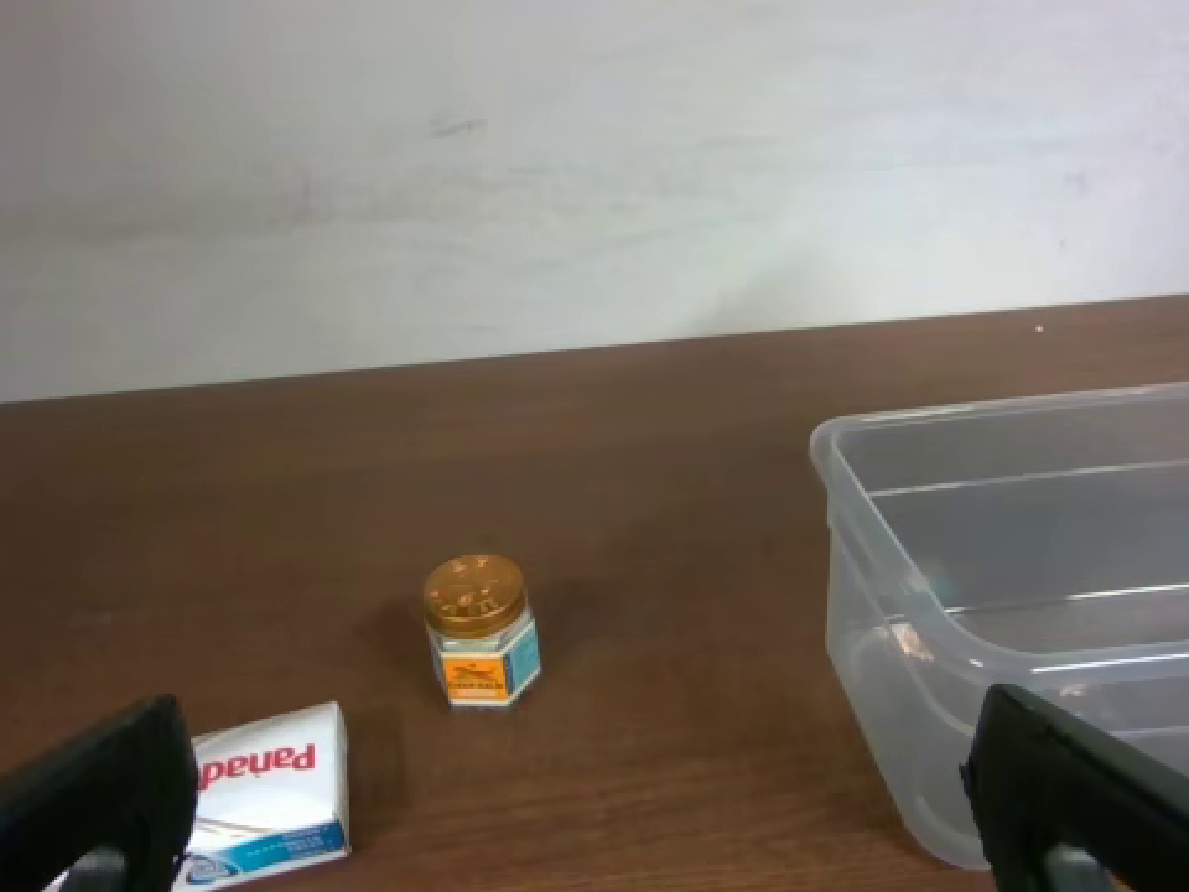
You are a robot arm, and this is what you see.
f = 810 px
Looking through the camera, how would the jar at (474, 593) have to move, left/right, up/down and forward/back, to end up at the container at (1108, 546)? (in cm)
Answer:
right by 25.4, then up by 1.4, then forward by 2.7
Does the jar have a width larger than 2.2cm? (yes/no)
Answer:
Yes.
